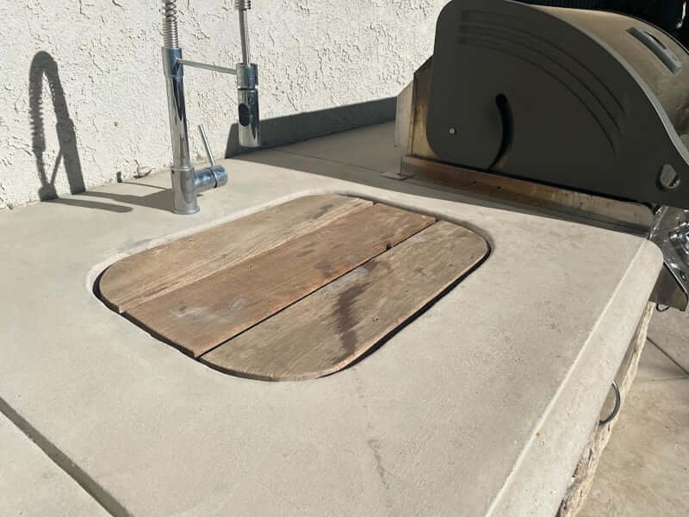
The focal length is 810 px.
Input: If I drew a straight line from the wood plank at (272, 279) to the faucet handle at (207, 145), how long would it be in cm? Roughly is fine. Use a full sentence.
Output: The real-world distance between the wood plank at (272, 279) and the faucet handle at (207, 145) is approximately 28 centimeters.
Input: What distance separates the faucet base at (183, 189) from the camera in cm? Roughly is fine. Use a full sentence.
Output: From the look of it, the faucet base at (183, 189) is 124 centimeters from the camera.
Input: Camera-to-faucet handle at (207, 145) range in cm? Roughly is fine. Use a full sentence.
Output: In this image, the depth of the faucet handle at (207, 145) is roughly 124 centimeters.
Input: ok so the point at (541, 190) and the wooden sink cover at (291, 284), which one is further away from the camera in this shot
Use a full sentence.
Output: Comparing the point at (541, 190) with the wooden sink cover at (291, 284), the object at greater depth is the point at (541, 190).
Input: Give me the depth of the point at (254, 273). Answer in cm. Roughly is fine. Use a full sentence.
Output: Measured from the camera, the point at (254, 273) is 109 centimeters away.
